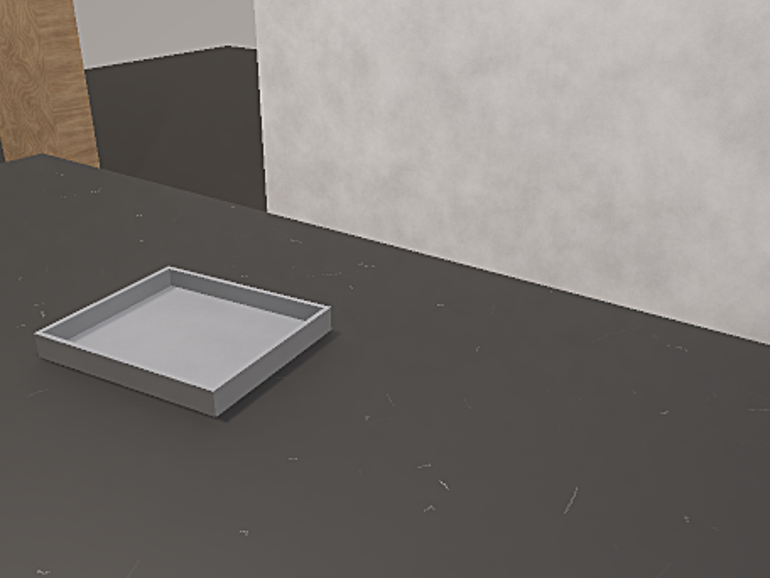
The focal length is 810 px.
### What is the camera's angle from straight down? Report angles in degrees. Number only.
66

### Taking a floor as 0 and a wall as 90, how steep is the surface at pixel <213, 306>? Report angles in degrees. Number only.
1

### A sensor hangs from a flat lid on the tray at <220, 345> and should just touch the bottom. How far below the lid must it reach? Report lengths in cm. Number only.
1

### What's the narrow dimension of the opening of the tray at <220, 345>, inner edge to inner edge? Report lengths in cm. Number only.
10

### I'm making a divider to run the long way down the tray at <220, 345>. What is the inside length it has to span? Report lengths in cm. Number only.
11

